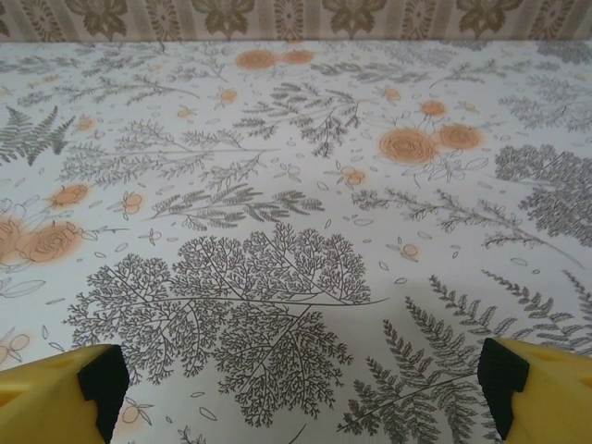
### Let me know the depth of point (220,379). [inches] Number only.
6.4

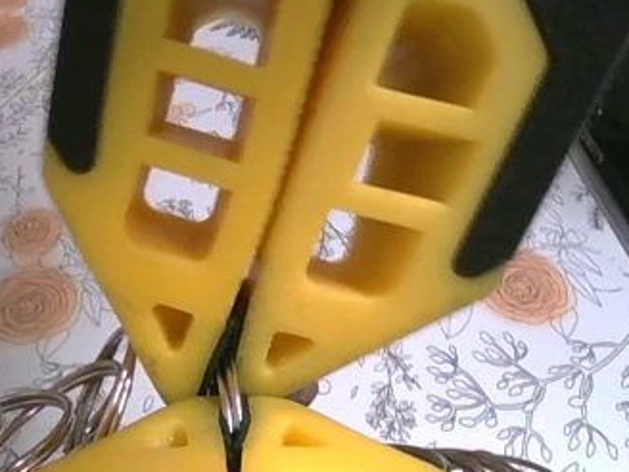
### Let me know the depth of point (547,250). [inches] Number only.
13.5

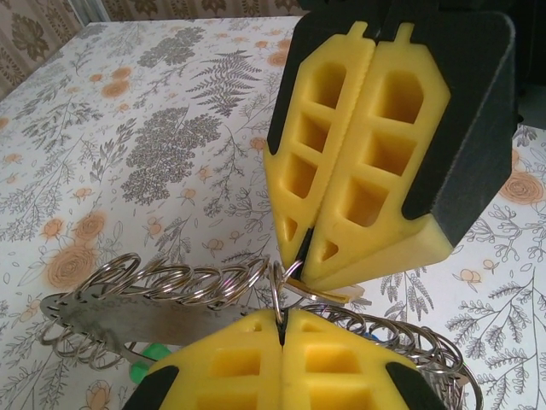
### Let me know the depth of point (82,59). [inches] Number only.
21.1

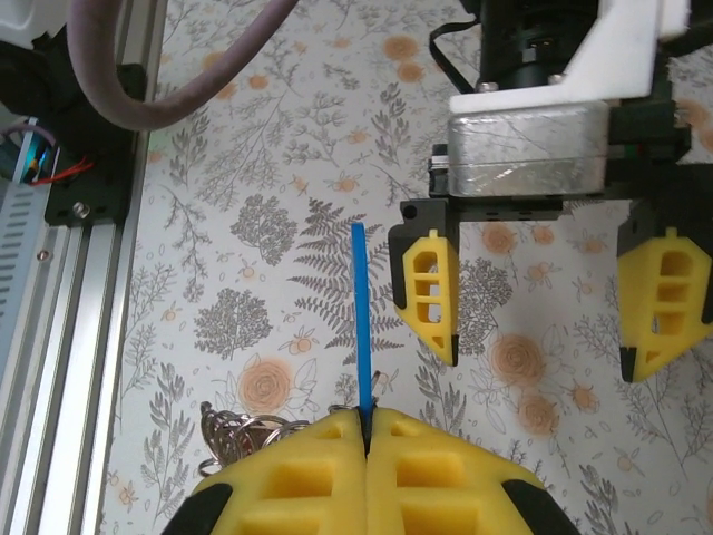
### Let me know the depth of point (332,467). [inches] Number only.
2.7

